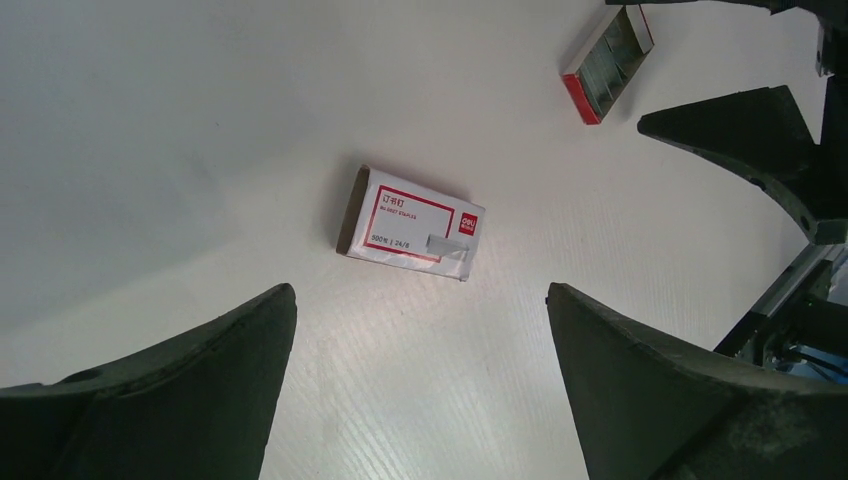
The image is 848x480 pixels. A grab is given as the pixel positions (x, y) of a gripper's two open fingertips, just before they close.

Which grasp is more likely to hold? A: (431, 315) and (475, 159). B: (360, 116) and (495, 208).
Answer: A

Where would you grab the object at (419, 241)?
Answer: [[394, 287], [432, 165]]

